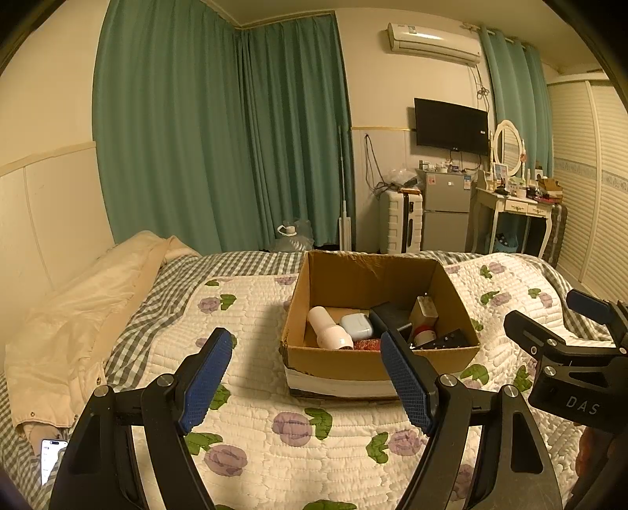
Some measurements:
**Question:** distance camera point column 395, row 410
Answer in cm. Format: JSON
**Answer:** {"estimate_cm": 25}

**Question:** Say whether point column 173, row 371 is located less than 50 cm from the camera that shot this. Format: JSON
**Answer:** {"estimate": true}

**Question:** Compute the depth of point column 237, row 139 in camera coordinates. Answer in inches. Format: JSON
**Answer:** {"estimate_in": 69}

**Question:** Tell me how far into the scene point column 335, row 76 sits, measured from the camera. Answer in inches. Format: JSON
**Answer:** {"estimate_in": 64}

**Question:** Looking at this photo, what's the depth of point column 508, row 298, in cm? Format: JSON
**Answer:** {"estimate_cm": 32}

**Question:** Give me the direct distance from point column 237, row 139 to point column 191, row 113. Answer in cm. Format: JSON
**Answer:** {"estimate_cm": 65}

